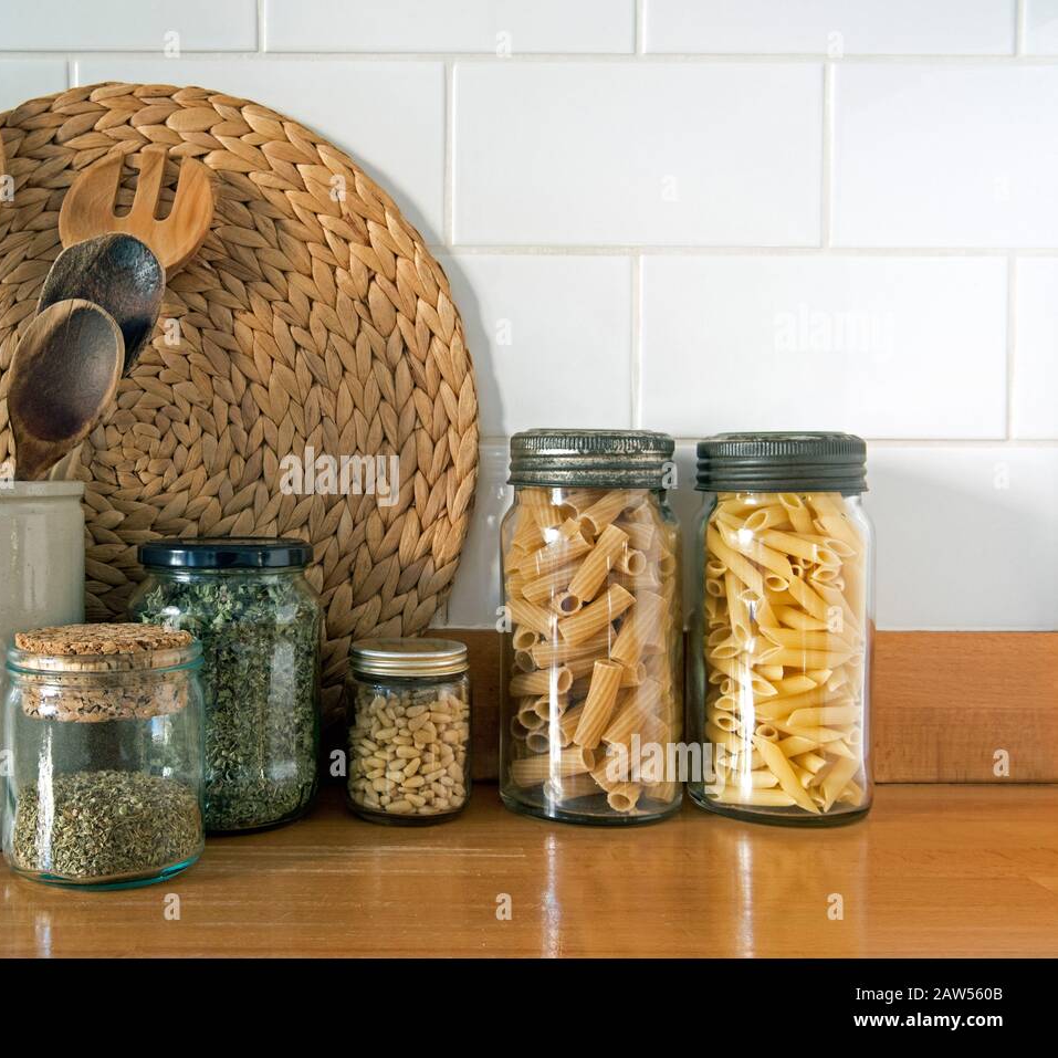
How much jaw opening does the tall glass jar of pasta located at [589, 628] require in centimeters? Answer in a sentence.

The estimated width of the tall glass jar of pasta located at [589, 628] is 9.2 centimetres.

Width across the glass jar with cork lid located at [104, 753], please. Answer in centimeters. Answer in a sentence.

Side to side, the width of the glass jar with cork lid located at [104, 753] is about 9.0 centimetres.

Width of the small wooden spoon located at [62, 383] please. Answer in centimeters. Answer in a sentence.

For the small wooden spoon located at [62, 383], the width is 5.3 centimetres.

Please report the distance between the lens and the small wooden spoon located at [62, 383]. Answer in centimeters. Answer in a sentence.

The small wooden spoon located at [62, 383] sits 77.7 centimetres from the camera.

